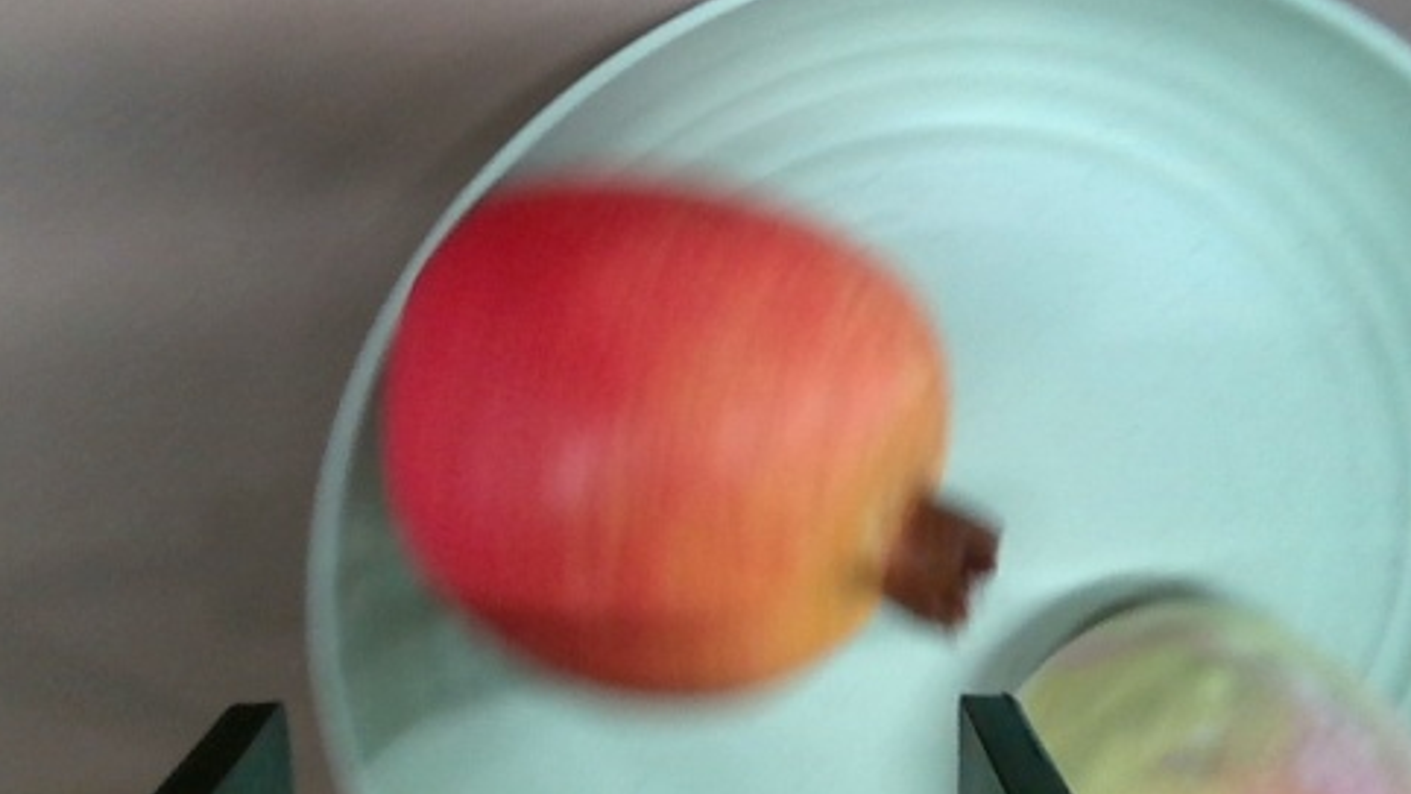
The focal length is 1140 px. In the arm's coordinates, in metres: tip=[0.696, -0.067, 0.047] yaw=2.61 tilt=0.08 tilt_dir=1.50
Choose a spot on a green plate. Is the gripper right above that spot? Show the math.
Green plate: pixel (1269, 312)
Going straight down, the gripper lands at: (626, 722)
Gap right in the picture ≈ 0.117 m
Gap up in the picture ≈ 0.049 m
Picture right, in the arm's axes = (cos(yaw), sin(yaw)) = (cos(2.61), sin(2.61)) = (-0.862, 0.507)
Picture up, in the arm's axes = (-sin(yaw), cos(yaw)) = (-0.507, -0.862)
Move = gap right × picture right + gap up × picture up = 0.117 × (-0.862, 0.507) + 0.049 × (-0.507, -0.862) = (-0.126, 0.017) m
Goal = tip + move = (0.696, -0.067) + (-0.126, 0.017) = (0.570, -0.050) m
Distance to move = √((-0.126)² + 0.017²) = 0.127 m
Lined up (within 0.02 m)? 0.127 ≥ 0.02, so no
